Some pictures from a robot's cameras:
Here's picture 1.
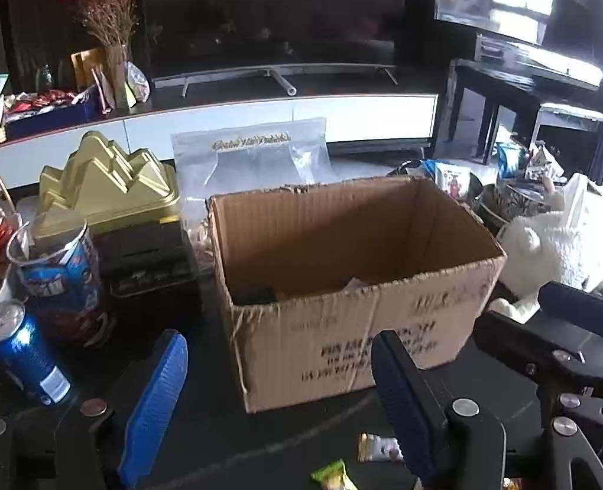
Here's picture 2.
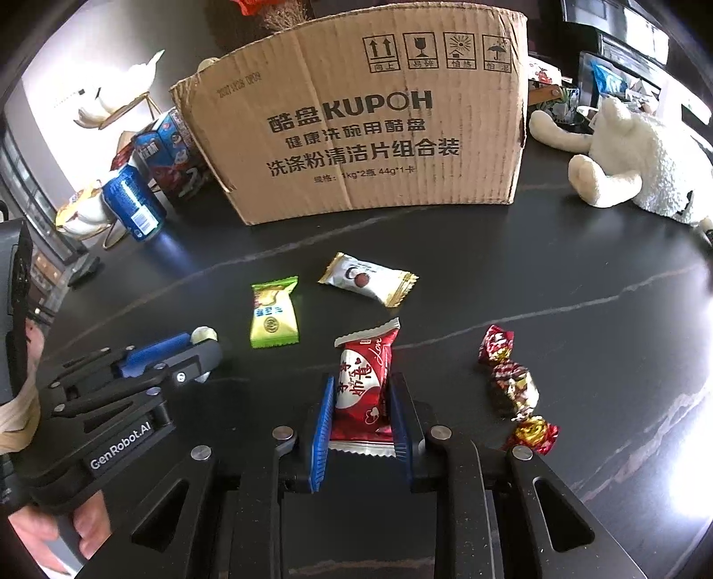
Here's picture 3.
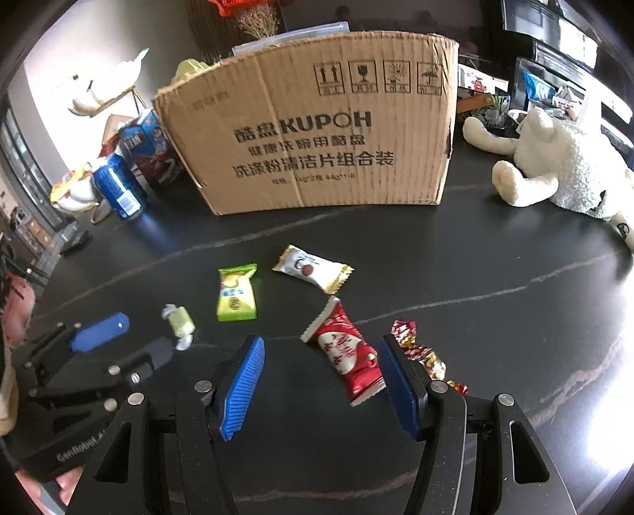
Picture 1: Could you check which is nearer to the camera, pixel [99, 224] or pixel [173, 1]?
pixel [99, 224]
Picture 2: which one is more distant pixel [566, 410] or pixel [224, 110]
pixel [224, 110]
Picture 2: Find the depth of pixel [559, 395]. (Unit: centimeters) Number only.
10.7
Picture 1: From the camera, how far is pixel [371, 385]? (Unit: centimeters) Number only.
33.4
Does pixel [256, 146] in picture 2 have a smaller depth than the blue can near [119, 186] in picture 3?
Yes
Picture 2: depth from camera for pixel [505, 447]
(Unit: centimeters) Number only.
10.2
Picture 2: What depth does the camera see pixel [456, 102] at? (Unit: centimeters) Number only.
12.0
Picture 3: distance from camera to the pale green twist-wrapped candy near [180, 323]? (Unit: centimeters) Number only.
16.8
